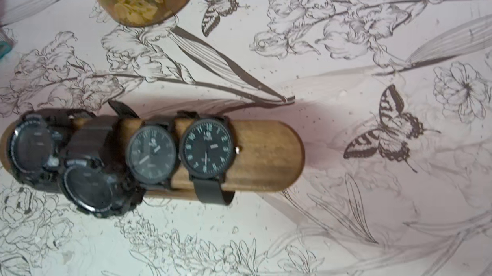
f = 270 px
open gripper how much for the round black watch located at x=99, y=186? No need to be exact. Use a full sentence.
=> The real width of the round black watch located at x=99, y=186 is roughly 5 cm.
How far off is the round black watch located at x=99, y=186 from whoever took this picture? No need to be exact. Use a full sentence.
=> Seen from the camera, the round black watch located at x=99, y=186 lies at a depth of 19 cm.
